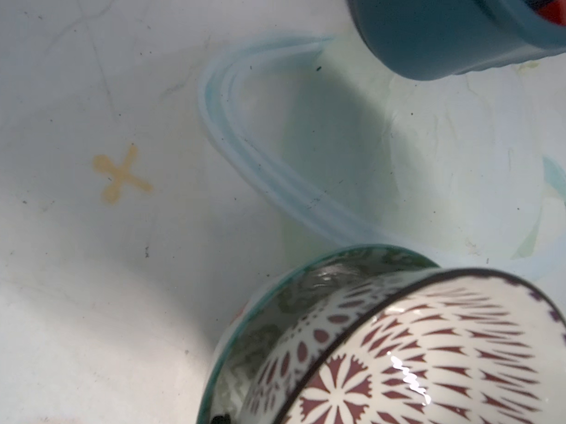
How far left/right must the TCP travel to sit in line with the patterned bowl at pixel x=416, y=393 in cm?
right by 7.0
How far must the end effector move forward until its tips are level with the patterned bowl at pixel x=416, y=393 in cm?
2.3
